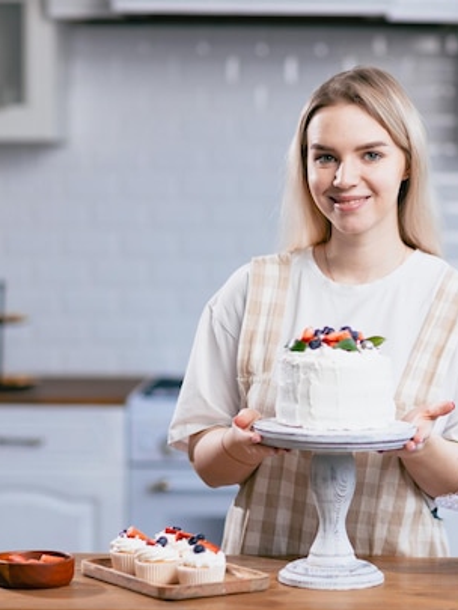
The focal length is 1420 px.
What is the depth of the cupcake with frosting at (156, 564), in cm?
215.4
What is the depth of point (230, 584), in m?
2.137
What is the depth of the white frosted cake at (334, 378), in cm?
221.1
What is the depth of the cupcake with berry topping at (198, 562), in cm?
213.1
